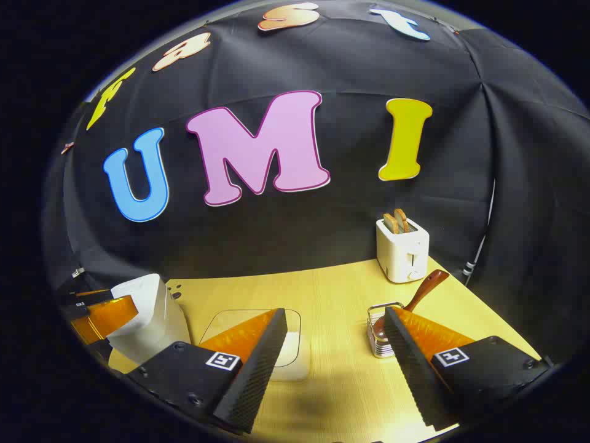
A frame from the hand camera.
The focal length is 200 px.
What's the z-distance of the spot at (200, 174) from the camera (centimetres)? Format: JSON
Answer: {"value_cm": 52.1}
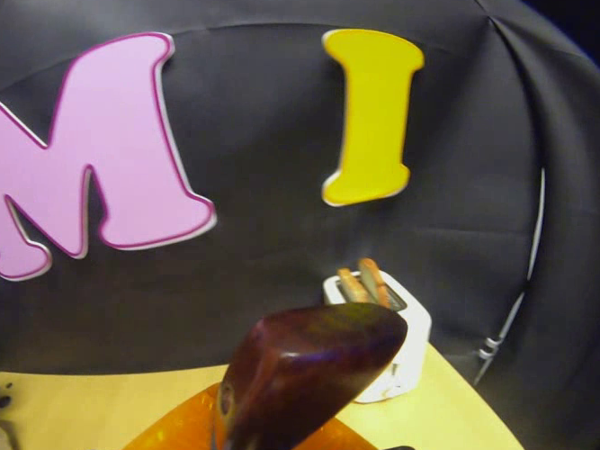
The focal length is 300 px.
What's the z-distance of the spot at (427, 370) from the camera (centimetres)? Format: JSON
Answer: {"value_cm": 43.4}
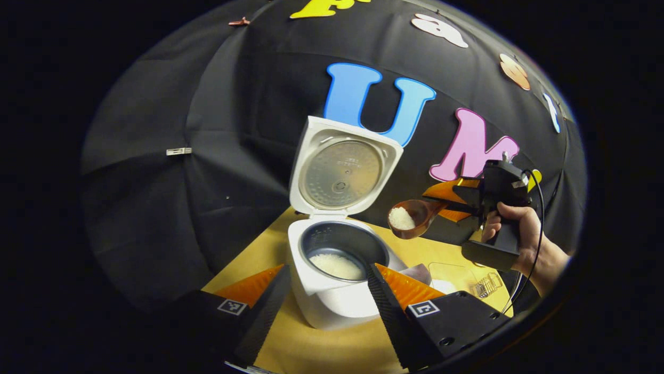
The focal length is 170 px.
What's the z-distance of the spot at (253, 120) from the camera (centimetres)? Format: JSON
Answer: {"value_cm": 54.0}
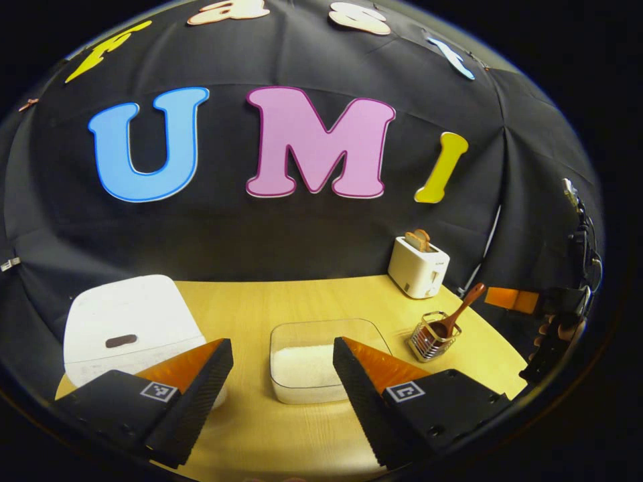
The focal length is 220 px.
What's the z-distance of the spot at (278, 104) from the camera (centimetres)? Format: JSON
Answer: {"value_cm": 36.6}
